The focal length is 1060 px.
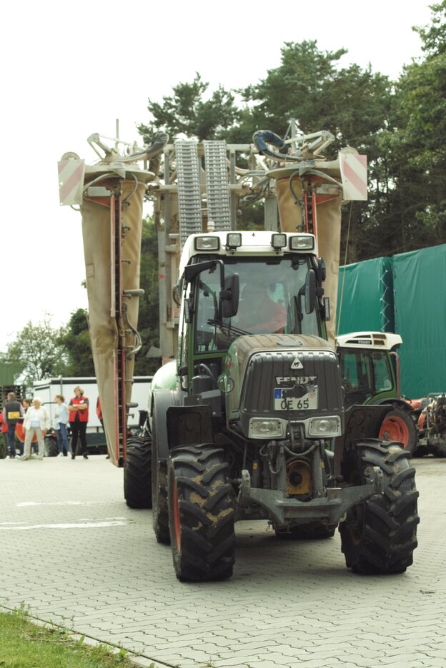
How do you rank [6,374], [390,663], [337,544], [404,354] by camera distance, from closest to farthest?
[390,663]
[337,544]
[404,354]
[6,374]

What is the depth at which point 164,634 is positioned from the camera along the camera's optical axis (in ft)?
21.7

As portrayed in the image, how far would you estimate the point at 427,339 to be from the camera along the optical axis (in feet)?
86.9

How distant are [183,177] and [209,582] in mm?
6456

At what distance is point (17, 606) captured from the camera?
7.72m

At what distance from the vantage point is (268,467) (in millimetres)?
8570

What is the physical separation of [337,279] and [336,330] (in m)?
1.67

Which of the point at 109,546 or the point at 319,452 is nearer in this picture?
the point at 319,452

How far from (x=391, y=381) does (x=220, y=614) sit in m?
15.3

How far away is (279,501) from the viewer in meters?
8.20

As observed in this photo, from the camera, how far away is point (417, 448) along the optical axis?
24281 millimetres

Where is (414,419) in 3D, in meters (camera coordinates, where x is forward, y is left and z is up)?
(21.80, -3.91, -1.76)

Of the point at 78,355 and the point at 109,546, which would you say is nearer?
the point at 109,546

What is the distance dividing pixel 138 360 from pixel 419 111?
22.9m

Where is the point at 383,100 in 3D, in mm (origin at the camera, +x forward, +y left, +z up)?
(48562, -7320, 10678)

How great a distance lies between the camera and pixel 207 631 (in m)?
6.69

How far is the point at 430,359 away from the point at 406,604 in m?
19.1

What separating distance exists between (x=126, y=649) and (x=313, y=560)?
4.07 meters

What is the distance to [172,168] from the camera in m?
14.0

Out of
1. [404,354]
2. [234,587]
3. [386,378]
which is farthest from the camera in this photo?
[404,354]

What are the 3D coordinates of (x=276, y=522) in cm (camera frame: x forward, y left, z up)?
(824, -42, -146)

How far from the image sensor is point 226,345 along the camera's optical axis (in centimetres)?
963

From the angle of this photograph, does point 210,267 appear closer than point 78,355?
Yes
